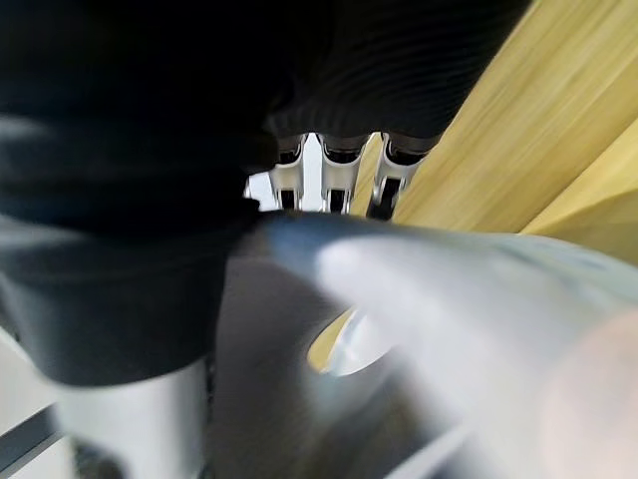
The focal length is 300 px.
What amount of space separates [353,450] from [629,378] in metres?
0.065

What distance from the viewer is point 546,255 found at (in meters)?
0.091

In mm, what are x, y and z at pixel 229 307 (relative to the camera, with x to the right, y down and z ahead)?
(-19, 13, 72)

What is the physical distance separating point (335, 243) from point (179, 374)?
43 mm

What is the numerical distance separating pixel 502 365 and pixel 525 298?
0.018m

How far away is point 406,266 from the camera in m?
0.071

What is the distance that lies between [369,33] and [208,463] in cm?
9.5

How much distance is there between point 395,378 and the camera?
83 mm

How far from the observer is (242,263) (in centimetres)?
6.9

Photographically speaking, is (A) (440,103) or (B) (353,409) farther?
(B) (353,409)

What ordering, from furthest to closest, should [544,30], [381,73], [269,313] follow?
1. [544,30]
2. [269,313]
3. [381,73]

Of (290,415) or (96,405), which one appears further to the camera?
(290,415)

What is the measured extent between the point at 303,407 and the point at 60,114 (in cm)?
8.6

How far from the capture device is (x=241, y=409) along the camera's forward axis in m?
0.079

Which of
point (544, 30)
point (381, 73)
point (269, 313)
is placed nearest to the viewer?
point (381, 73)

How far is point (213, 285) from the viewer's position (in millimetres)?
61

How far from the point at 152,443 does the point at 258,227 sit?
0.050 m

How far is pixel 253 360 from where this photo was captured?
8.2 cm

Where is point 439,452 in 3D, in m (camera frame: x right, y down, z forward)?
(0.029, 0.045, 0.067)

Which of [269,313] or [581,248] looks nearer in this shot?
[269,313]

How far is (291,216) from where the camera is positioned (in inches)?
2.86

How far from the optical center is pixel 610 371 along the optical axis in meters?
0.063

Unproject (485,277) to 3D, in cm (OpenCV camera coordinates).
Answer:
(4.3, 0.6, 7.4)
